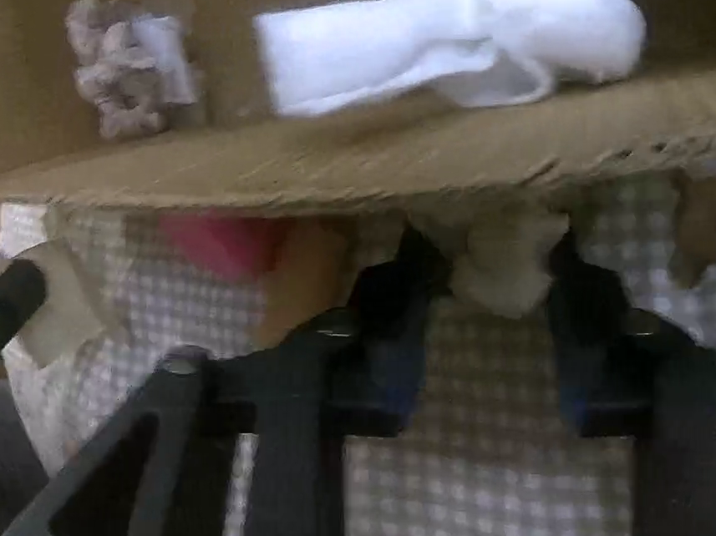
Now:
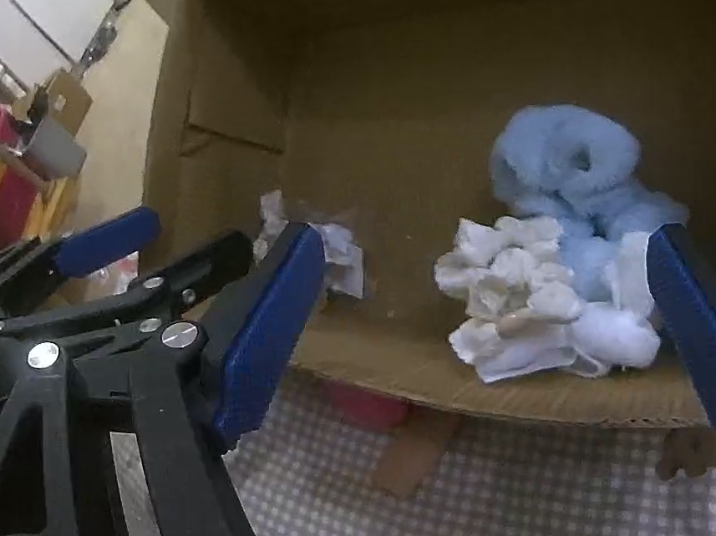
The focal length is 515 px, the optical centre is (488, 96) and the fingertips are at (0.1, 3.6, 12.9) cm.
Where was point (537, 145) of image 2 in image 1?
out of view
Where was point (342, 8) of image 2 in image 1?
out of view
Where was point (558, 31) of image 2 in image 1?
out of view
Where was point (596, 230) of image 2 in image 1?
out of view
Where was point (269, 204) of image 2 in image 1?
[75, 14]
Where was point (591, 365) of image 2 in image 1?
[525, 74]
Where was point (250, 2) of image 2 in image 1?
out of view
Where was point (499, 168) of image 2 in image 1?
out of view
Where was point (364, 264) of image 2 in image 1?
[187, 52]
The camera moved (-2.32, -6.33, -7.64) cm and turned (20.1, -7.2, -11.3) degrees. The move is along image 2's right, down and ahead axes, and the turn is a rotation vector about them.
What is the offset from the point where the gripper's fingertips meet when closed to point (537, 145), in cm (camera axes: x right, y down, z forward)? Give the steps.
Same point in image 1: out of view, so can't triangulate
Estimated depth: about 20.4 cm
Right of the camera = (x - centre x) * depth / focal length = (537 - 488) * 20.4 / 515 = 1.9 cm
Down from the camera = (y - centre y) * depth / focal length = (145 - 96) * 20.4 / 515 = 1.9 cm
From the fingertips = (right, down, depth) - fingertips = (1.9, 1.9, 20.4) - (0.1, 3.6, 12.9) = (1.8, -1.7, 7.5) cm
If I closed now, would that point be between the fingertips? no
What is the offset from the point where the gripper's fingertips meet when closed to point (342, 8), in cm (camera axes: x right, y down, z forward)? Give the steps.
Same point in image 1: out of view, so can't triangulate
Estimated depth: about 29.2 cm
Right of the camera: about -8.7 cm
Down from the camera: about -5.2 cm
From the fingertips = (right, down, depth) - fingertips = (-8.7, -5.2, 29.2) - (0.1, 3.6, 12.9) = (-8.8, -8.8, 16.3) cm
If I closed now, would that point be between the fingertips? no
